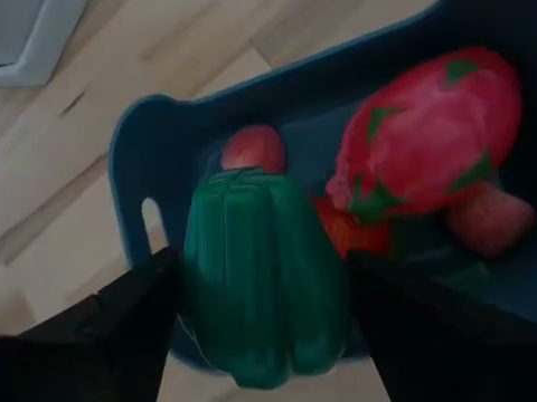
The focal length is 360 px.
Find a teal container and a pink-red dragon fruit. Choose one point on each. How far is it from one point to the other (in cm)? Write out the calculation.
Teal container: at (132, 145), depth ≈ 14.2 cm
Pink-red dragon fruit: at (430, 128), depth ≈ 11.3 cm
Gap in the image plane ≈ 10.1 cm
Depth gap = 14.2 - 11.3 = 2.9 cm
Straight-line distance = sqrt(gap in the image plane^2 + depth gap^2) = sqrt(10.1^2 + 2.9^2) = 10.5 cm
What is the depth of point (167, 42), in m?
0.195
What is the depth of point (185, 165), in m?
0.172
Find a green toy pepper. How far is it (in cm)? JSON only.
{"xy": [260, 240], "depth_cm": 8.4}
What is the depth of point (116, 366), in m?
0.063
